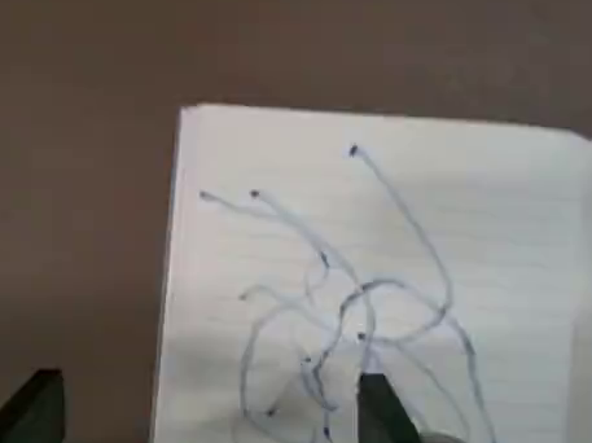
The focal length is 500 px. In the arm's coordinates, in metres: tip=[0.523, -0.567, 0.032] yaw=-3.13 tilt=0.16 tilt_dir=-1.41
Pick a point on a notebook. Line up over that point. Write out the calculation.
Notebook: at (466, 261)
Where the gripper would land: (221, 358)
Gap right in the image ≈ 0.085 m
Gap up in the image ≈ 0.035 m
Image right, in the arm's axes = (cos(yaw), sin(yaw)) = (cos(-3.13), sin(-3.13)) = (-1.000, -0.012)
Image up, in the arm's axes = (-sin(yaw), cos(yaw)) = (0.012, -1.000)
Move = gap right × image right + gap up × image up = 0.085 × (-1.000, -0.012) + 0.035 × (0.012, -1.000) = (-0.085, -0.036) m
Goal = tip + move = (0.523, -0.567) + (-0.085, -0.036) = (0.438, -0.603) m
Distance to move = √((-0.085)² + (-0.036)²) = 0.092 m
Lined up already (within 0.02 m)? 0.092 ≥ 0.02, so no
